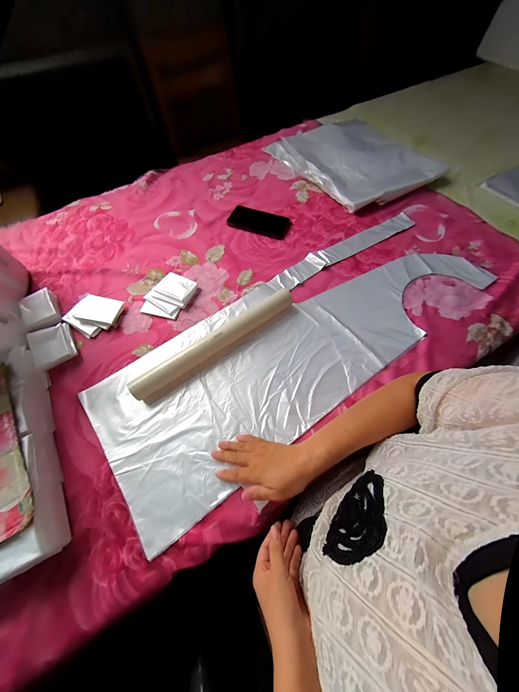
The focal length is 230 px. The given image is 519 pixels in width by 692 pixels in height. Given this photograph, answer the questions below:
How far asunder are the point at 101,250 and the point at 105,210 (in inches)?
6.13

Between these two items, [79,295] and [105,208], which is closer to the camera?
[79,295]

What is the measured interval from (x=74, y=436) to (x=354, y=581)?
1.486 feet

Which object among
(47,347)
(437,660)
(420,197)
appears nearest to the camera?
(437,660)

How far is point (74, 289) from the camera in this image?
21.32 inches

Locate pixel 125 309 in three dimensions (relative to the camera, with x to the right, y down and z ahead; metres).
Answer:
(-0.302, -0.081, 0.515)

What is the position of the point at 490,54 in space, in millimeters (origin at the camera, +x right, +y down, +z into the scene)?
(1036, -1305, 1086)

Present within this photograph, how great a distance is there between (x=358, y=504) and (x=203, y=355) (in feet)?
1.06

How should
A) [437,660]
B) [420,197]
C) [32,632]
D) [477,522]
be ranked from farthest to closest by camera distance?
[420,197], [32,632], [477,522], [437,660]

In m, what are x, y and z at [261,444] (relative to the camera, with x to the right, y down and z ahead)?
(0.003, 0.158, 0.366)

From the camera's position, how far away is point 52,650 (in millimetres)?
293

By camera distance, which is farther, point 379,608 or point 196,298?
point 196,298

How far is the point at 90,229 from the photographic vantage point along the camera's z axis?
0.63 metres

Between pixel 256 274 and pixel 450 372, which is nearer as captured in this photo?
pixel 450 372

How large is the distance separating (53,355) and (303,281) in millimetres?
539

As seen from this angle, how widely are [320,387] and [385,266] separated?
0.34m

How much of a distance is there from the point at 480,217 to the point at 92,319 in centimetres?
95.6

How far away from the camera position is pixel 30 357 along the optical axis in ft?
1.39

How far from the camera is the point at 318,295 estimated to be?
1.712ft

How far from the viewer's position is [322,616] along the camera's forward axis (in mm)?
199

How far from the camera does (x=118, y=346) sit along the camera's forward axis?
477 millimetres

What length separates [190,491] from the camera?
1.182 ft

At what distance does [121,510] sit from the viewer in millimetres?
345
